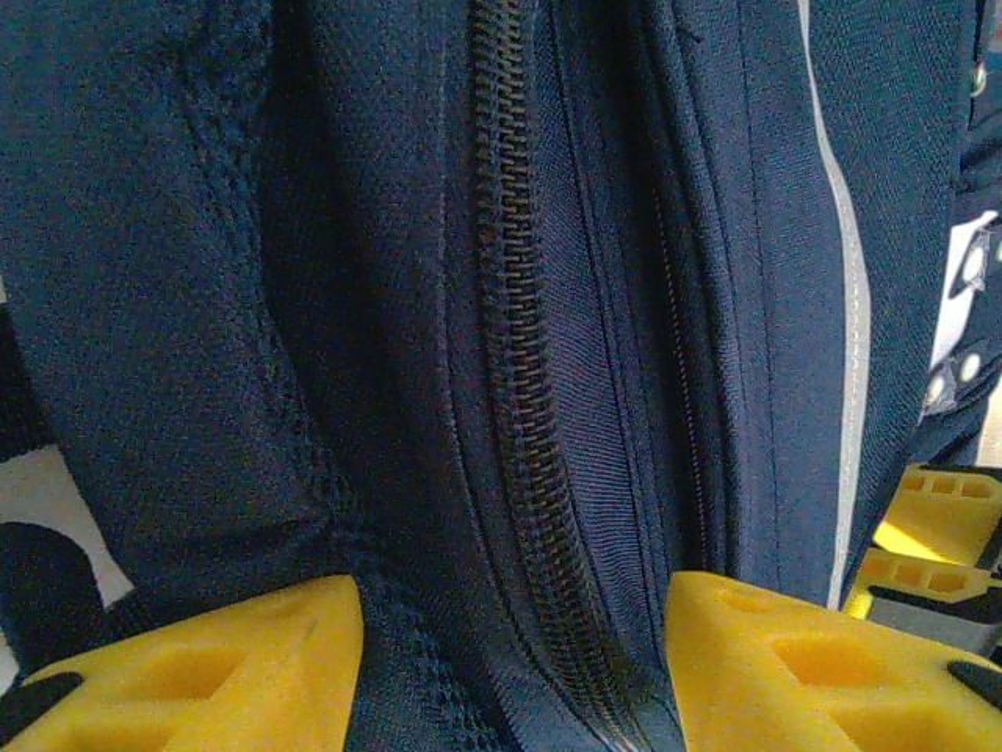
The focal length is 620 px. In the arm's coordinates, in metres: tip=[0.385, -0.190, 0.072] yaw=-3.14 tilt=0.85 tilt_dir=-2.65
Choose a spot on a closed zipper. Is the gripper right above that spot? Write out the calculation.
Closed zipper: at (517, 361)
Going straight down, the gripper lands at: (506, 601)
Gap right in the picture ≈ -0.003 m
Gap up in the picture ≈ 0.037 m
Picture right, in the arm's axes = (cos(yaw), sin(yaw)) = (cos(-3.14), sin(-3.14)) = (-1.000, -0.002)
Picture up, in the arm's axes = (-sin(yaw), cos(yaw)) = (0.002, -1.000)
Move = gap right · picture right + gap up · picture up = -0.003 · (-1.000, -0.002) + 0.037 · (0.002, -1.000) = (0.003, -0.037) m
New position = tip + move = (0.385, -0.190) + (0.003, -0.037) = (0.388, -0.227) m
Length of the move = √(0.003² + (-0.037)²) = 0.037 m
Lined up (within 0.02 m)? 0.037 ≥ 0.02, so no
